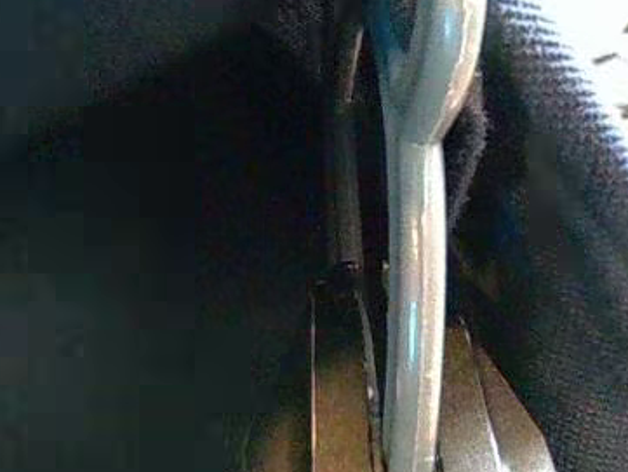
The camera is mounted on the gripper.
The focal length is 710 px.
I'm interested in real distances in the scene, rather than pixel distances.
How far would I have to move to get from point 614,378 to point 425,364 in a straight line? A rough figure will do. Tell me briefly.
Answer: Straight-line distance, point 614,378 to point 425,364: 4 centimeters.
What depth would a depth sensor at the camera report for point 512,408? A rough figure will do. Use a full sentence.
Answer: The depth at point 512,408 is 7 centimeters.
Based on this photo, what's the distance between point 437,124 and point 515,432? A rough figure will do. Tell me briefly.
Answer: Straight-line distance, point 437,124 to point 515,432: 3 centimeters.
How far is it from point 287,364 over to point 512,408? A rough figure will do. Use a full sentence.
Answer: The distance separating point 287,364 and point 512,408 is roughly 2 centimeters.
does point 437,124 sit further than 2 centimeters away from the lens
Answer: Yes.
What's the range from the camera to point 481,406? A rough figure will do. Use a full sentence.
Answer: Along the camera's viewing axis, point 481,406 is 7 centimeters out.
